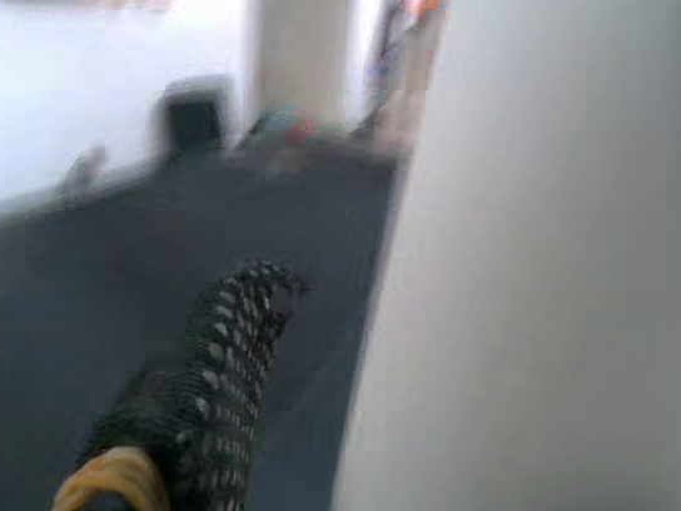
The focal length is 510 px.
1. Find the distance between the spot at pixel <93, 487> and the camera.
From the look of it, the spot at pixel <93, 487> is 2.3 inches from the camera.
2. From this vantage point, how far off is the spot at pixel <167, 412>?
The camera's distance to the spot at pixel <167, 412> comes out to 2.4 inches.
3. Is it the spot at pixel <266, 299> or the spot at pixel <607, 0> that's closer to the camera?
When the spot at pixel <266, 299> and the spot at pixel <607, 0> are compared by distance to the camera, the closer is the spot at pixel <607, 0>.
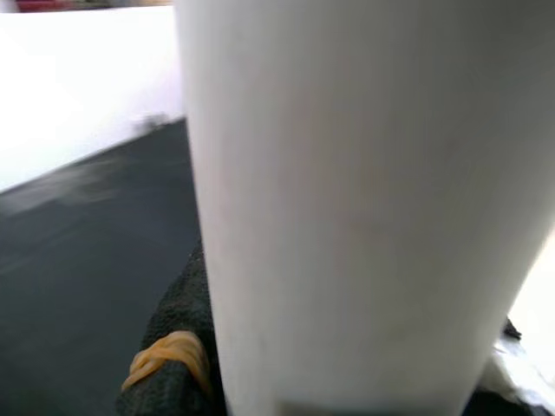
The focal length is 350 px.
4. Find the distance between the spot at pixel <196, 374> and the camera.
From the look of it, the spot at pixel <196, 374> is 2.6 inches from the camera.
5. From this vantage point, how far off is the spot at pixel <258, 344>?
The camera's distance to the spot at pixel <258, 344> comes out to 2.5 inches.
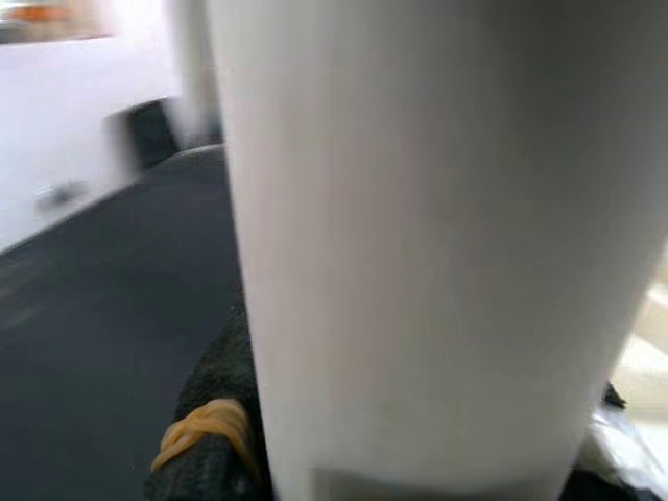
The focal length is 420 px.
6. Find the distance between the spot at pixel <418, 143> and the camera.
From the look of it, the spot at pixel <418, 143> is 1.9 inches from the camera.
7. From this vantage point, how far off is the spot at pixel <354, 328>?
The camera's distance to the spot at pixel <354, 328> comes out to 2.3 inches.
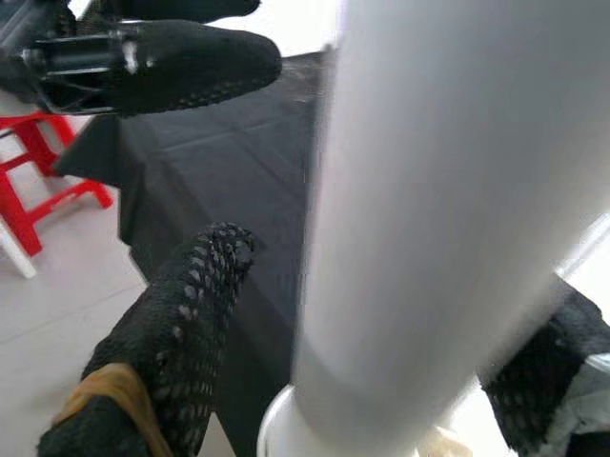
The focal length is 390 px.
8. Find the distance between the spot at pixel <195, 362> and the camera.
From the look of it, the spot at pixel <195, 362> is 2.5 inches from the camera.
9. From this vantage point, how far off is the spot at pixel <201, 408>?
The camera's distance to the spot at pixel <201, 408> comes out to 2.5 inches.
